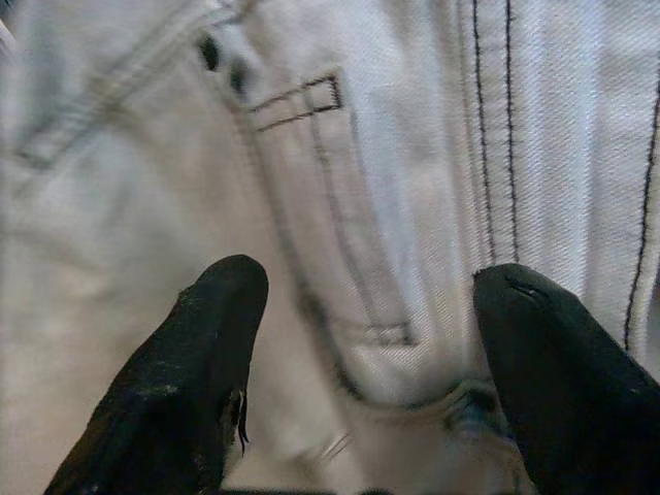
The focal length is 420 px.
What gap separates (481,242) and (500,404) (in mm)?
36

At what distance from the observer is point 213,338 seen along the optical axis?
65 millimetres

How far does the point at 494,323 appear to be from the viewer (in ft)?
0.290

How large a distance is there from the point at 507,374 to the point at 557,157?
0.147 ft

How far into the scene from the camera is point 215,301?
7.3cm

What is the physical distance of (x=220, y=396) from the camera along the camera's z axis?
0.068m

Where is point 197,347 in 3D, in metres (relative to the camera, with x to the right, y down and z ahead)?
(-0.021, 0.015, 0.063)

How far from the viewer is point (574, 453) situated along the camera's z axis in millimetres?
64

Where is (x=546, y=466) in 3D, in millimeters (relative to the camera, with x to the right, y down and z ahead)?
(36, 36, 70)

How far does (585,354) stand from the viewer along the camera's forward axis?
6.3 centimetres

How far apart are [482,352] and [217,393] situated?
6.8 cm

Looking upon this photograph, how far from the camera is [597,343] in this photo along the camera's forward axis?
0.064 meters

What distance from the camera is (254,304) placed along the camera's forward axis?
0.297 feet

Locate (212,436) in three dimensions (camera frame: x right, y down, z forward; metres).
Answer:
(-0.019, 0.030, 0.067)

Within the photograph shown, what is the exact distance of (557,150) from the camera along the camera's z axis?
3.27 inches

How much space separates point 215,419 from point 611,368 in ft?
0.200
